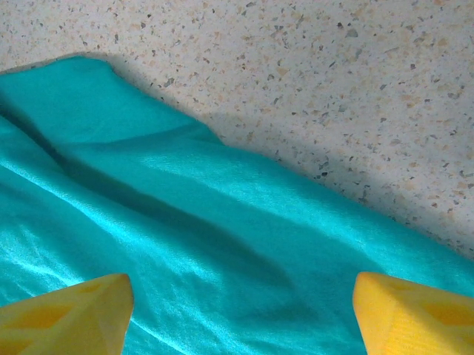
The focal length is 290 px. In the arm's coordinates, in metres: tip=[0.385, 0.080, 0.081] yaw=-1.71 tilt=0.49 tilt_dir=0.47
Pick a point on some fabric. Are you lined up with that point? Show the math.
Fabric: pixel (242, 255)
Spot straight below the gripper: (277, 237)
Error right in the image ≈ -0.019 m
Error up in the image ≈ -0.011 m
Image right, in the arm's axes = (cos(yaw), sin(yaw)) = (cos(-1.71), sin(-1.71)) = (-0.139, -0.990)
Image up, in the arm's axes = (-sin(yaw), cos(yaw)) = (0.990, -0.139)
Move = error right · image right + error up · image up = -0.019 · (-0.139, -0.990) + (-0.011) · (0.990, -0.139) = (-0.008, 0.020) m
Goal = tip + move = (0.385, 0.080) + (-0.008, 0.020) = (0.377, 0.100) m
Distance to move = √((-0.008)² + 0.020²) = 0.022 m
Lined up (within 0.02 m)? 0.022 ≥ 0.02, so no
